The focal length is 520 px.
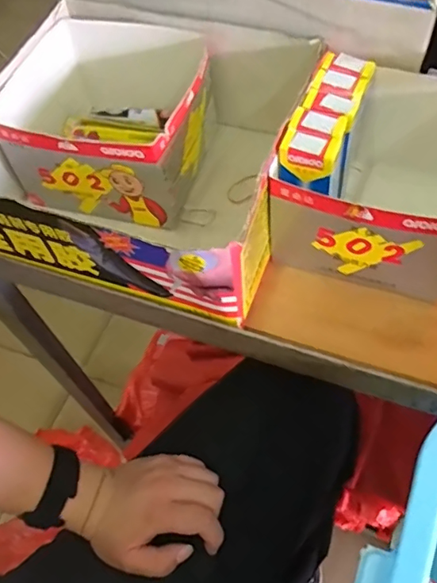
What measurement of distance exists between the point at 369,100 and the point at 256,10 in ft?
0.390

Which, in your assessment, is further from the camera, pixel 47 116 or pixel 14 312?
pixel 14 312

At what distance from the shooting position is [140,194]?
17.17 inches

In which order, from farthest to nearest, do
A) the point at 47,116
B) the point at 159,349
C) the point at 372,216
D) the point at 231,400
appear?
the point at 159,349
the point at 231,400
the point at 47,116
the point at 372,216

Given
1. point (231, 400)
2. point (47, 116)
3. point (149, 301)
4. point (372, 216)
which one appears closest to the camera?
point (372, 216)

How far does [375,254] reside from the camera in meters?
0.382

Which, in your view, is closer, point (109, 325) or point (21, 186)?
point (21, 186)

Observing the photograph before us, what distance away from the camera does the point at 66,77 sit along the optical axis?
0.505m

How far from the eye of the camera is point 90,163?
42.1 centimetres

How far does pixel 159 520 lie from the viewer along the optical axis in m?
0.416

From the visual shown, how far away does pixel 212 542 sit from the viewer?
0.422 m

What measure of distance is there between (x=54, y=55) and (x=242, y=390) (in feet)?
1.226

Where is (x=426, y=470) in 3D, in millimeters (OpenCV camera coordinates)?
(126, 109, 306)

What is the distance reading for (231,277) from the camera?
0.347 metres

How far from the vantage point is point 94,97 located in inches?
21.29

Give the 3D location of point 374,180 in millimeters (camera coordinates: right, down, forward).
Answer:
(146, -102, 486)

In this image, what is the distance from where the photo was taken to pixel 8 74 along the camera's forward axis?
44.4cm

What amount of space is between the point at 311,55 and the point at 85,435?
88.8cm

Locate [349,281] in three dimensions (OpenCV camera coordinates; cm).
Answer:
(10.4, -0.7, 41.2)

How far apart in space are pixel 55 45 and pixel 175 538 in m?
0.433

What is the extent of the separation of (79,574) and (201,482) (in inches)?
5.66

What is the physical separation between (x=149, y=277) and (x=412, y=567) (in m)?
0.247

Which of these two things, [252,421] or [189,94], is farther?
[252,421]
